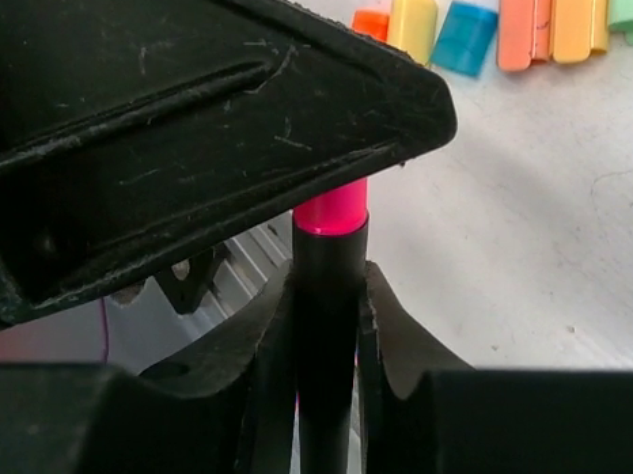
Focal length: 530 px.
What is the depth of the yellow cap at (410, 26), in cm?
26.5
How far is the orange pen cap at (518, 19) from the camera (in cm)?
22.3
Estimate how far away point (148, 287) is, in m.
0.432
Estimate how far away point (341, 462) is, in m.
0.139
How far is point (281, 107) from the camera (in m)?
0.089
